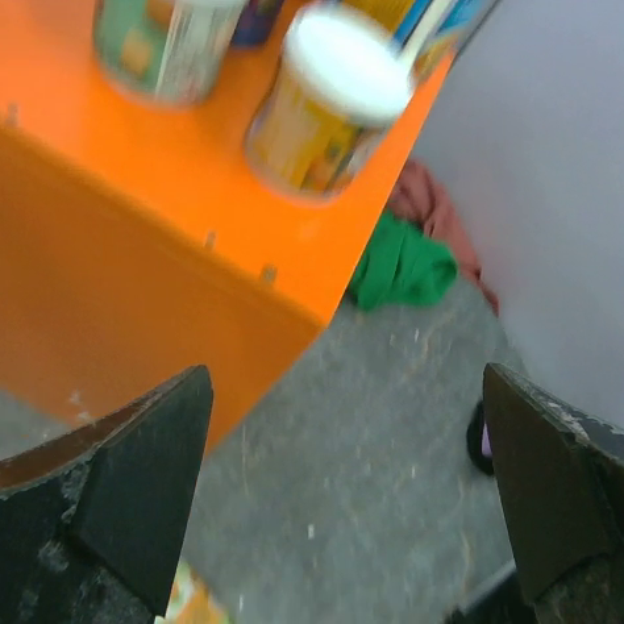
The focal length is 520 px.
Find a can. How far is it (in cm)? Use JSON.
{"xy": [158, 41], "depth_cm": 23.5}
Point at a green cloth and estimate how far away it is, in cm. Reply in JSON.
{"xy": [404, 267], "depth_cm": 71.2}
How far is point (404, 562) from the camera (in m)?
0.58
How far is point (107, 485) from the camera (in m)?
0.09
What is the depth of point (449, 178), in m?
0.95
